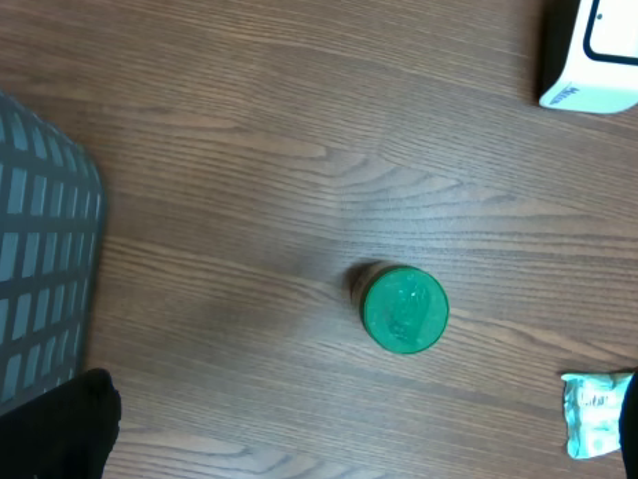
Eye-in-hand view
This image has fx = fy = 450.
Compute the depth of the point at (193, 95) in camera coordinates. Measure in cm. 41.4
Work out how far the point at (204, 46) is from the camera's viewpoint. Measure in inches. 16.3
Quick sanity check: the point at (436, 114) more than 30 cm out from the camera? Yep.
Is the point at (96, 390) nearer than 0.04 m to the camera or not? Nope.
